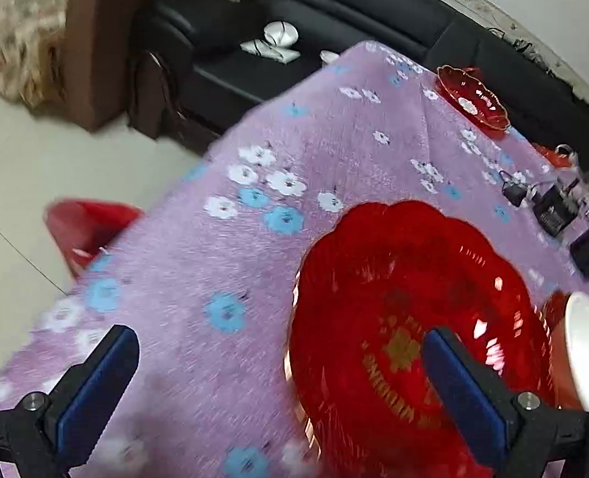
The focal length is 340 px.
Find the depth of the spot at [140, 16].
35 in
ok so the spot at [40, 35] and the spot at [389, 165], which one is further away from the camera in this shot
the spot at [40, 35]
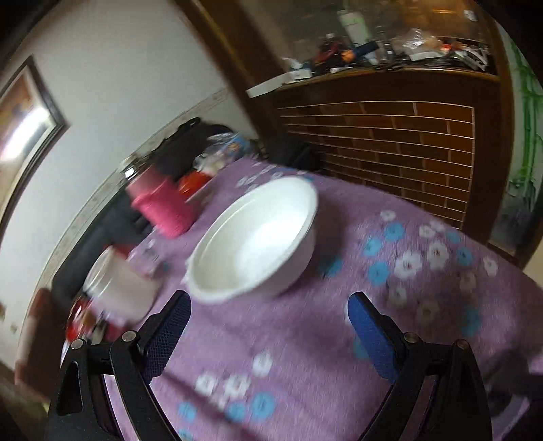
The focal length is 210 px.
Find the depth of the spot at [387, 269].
6 in
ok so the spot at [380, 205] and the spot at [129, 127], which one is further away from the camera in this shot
the spot at [129, 127]
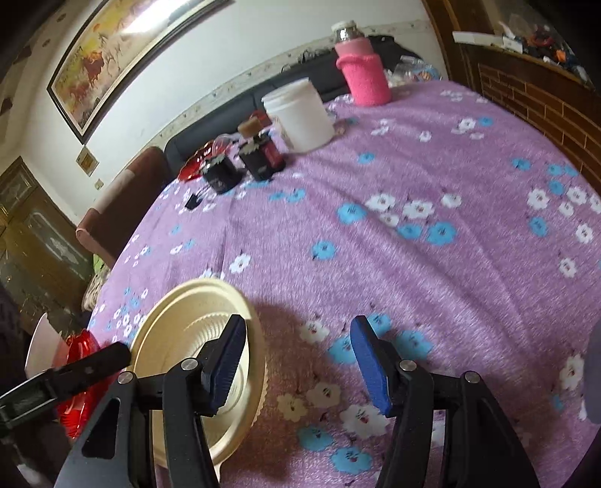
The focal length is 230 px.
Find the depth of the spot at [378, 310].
6 in
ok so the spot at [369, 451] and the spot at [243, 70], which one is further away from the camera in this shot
the spot at [243, 70]
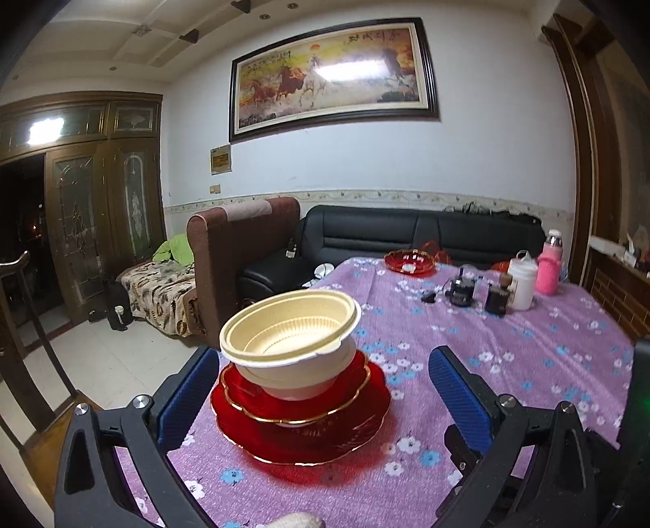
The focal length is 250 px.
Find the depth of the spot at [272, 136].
77 in
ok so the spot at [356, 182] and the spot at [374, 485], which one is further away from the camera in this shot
the spot at [356, 182]
